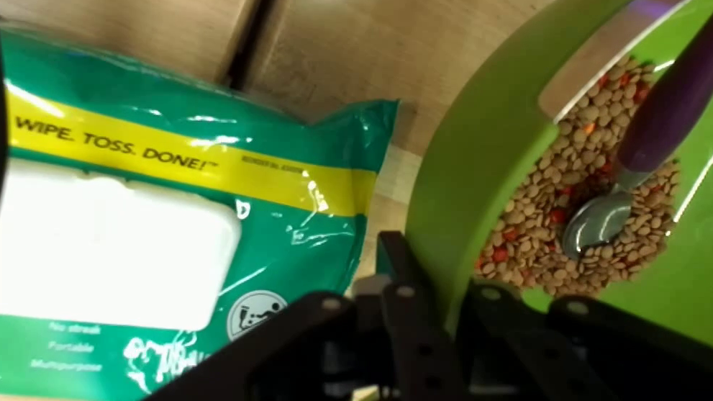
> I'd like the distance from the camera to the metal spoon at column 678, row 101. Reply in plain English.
From the viewpoint of this photo, the metal spoon at column 678, row 101 is 148 millimeters away.
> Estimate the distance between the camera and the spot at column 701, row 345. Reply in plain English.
Measured from the camera, the spot at column 701, row 345 is 113 millimeters away.
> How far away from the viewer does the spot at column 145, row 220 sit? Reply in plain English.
The range from the camera to the spot at column 145, row 220 is 200 millimeters.
